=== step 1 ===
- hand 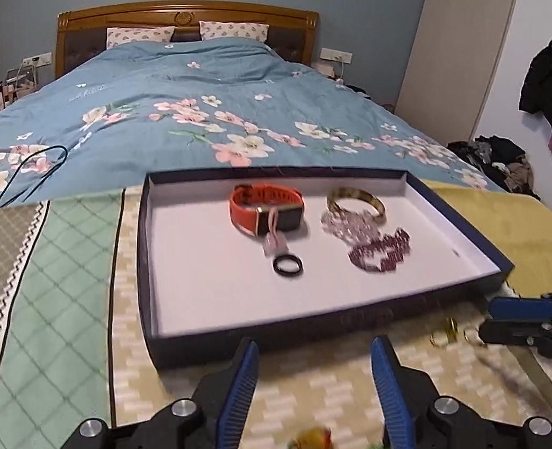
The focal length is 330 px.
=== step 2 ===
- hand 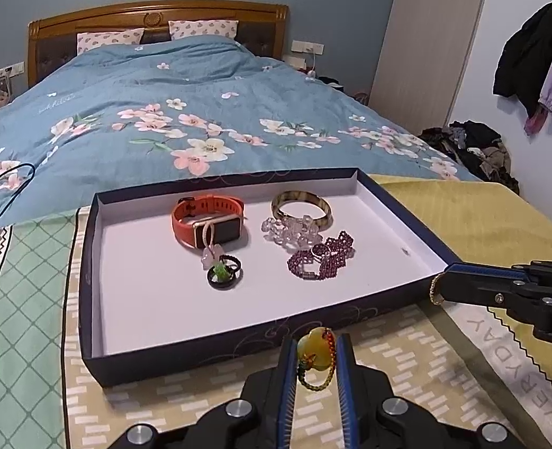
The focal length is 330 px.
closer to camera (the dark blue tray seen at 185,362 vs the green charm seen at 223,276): The dark blue tray.
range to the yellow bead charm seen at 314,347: 5 inches.
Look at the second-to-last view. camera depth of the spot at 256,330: 6 inches.
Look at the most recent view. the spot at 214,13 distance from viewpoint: 72 inches.
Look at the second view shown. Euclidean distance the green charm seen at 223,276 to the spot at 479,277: 7 inches.
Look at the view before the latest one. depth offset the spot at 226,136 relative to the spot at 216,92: -14 inches.
